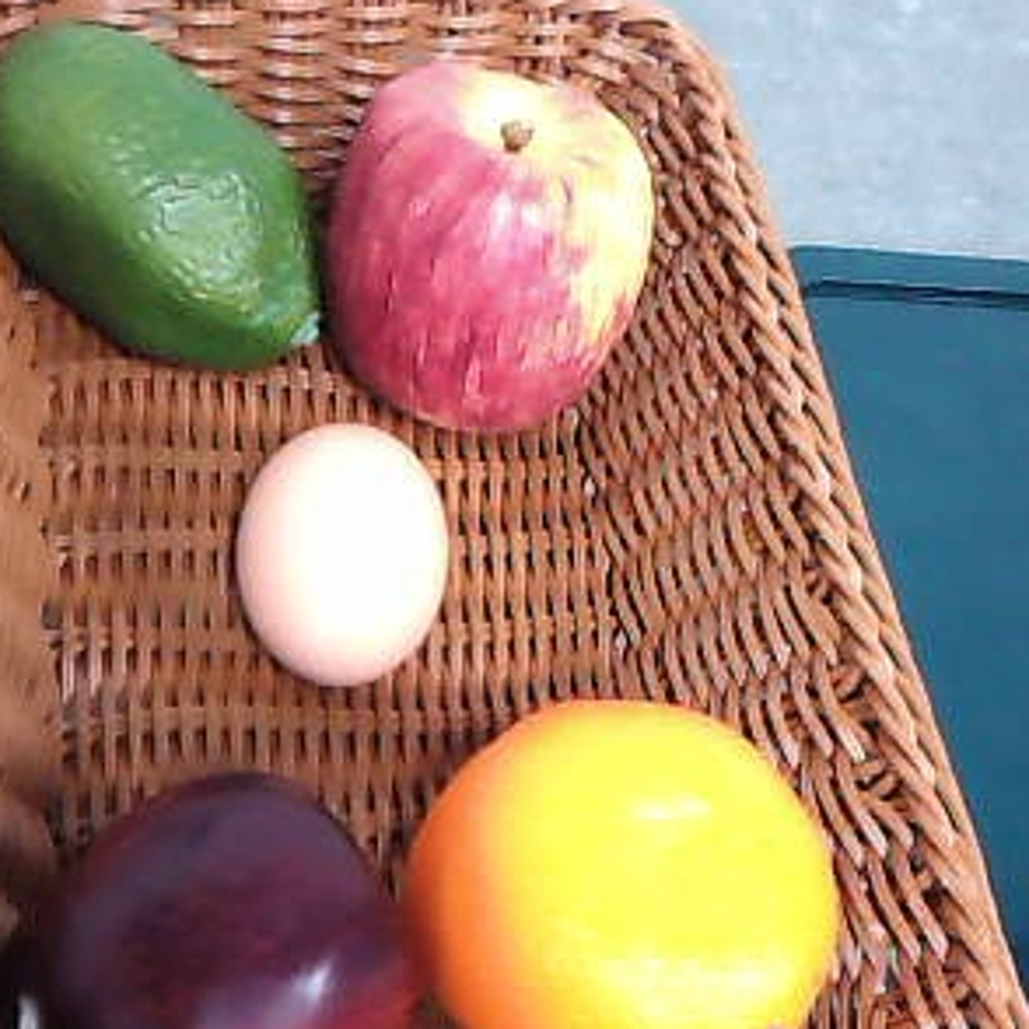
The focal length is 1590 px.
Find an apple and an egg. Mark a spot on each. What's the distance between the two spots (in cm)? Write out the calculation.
Apple: pixel (488, 243), depth ~ 32.0 cm
Egg: pixel (341, 551), depth ~ 31.0 cm
Gap across the image ~ 6.9 cm
Depth gap = 32.0 - 31.0 = 1.0 cm
Distance = sqrt(gap across the image**2 + depth gap**2) = sqrt(6.9**2 + 1.0**2) = 7.0 cm
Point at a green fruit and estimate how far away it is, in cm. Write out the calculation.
Location: (141, 187)
Edge pixels: (70, 306), (230, 103)
Size in pixels = sqrt((230 - 70)**2 + (306 - 103)**2) = 258 px
Actual size ~ 5.5 cm
Depth = focal length * actual size / size in pixels = 1590 * 5.5 / 258 = 33.9 cm
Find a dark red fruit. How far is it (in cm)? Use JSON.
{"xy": [215, 967], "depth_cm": 24.3}
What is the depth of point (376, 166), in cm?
32.8
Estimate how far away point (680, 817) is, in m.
0.273
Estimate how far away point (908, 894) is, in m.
0.297
